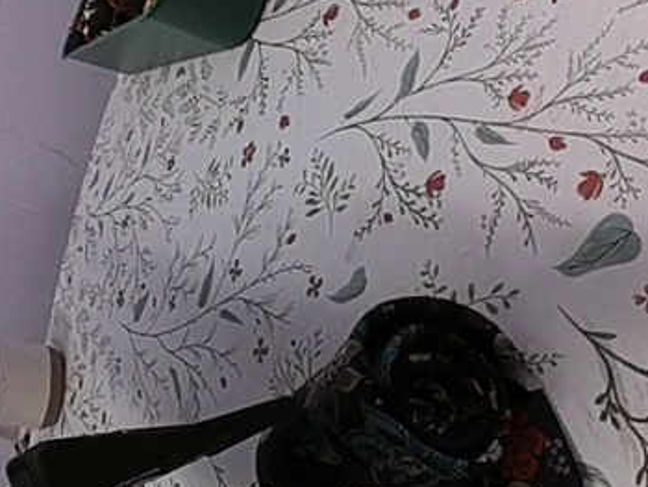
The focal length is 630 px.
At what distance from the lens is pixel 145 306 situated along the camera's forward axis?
0.495 metres

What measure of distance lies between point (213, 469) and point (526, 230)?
0.242 meters

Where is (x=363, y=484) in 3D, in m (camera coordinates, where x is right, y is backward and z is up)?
(0.011, -0.183, -0.073)

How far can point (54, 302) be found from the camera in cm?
72.0

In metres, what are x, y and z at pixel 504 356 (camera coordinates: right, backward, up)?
(0.064, -0.216, -0.040)

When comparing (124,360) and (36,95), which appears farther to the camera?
(36,95)

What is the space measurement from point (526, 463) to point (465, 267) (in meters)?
0.086

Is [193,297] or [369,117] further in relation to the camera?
[193,297]

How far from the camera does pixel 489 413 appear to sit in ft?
0.651

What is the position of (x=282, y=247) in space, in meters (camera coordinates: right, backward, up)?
(-0.024, -0.358, -0.002)

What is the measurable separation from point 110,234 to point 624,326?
515 millimetres

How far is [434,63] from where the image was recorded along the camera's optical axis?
0.979ft

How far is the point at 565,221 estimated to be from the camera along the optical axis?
22.1 cm

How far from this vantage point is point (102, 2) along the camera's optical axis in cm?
54.7

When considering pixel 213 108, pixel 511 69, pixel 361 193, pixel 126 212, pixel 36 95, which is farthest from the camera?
pixel 36 95

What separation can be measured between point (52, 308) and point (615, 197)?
68.0 cm

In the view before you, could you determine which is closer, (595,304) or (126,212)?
(595,304)

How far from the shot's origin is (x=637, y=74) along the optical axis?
20.9 centimetres

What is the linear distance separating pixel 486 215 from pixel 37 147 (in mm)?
670

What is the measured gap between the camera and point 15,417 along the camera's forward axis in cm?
60.7

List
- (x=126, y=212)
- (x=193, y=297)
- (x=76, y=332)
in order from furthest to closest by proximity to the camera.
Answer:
(x=76, y=332) > (x=126, y=212) > (x=193, y=297)

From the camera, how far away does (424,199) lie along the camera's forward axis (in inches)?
11.01

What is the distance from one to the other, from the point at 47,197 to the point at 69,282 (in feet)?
0.477
